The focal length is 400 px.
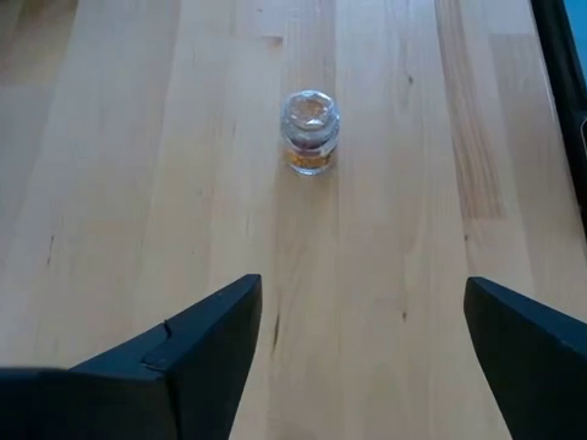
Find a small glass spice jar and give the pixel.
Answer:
[311,132]

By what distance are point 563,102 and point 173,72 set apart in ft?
1.108

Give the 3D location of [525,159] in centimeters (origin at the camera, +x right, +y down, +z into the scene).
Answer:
(18.8, -4.9, 30.7)

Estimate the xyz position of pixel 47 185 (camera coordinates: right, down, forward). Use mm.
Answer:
(-187, -26, 316)

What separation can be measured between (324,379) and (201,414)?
0.668 feet

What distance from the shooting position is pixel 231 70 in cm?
34.7

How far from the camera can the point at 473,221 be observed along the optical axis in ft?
0.952

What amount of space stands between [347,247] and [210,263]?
99 mm

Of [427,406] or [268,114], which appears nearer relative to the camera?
[427,406]

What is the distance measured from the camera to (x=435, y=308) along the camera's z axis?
27.0cm

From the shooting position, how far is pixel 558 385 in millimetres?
65

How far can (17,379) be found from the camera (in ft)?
0.123

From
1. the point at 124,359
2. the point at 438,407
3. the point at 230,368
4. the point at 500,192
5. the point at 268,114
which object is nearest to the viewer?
the point at 124,359

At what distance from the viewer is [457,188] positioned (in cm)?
30.0

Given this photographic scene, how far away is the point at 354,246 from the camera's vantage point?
0.288 meters

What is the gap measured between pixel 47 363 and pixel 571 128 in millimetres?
431

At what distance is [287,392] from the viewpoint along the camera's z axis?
0.256 metres

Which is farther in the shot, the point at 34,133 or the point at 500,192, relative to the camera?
the point at 34,133
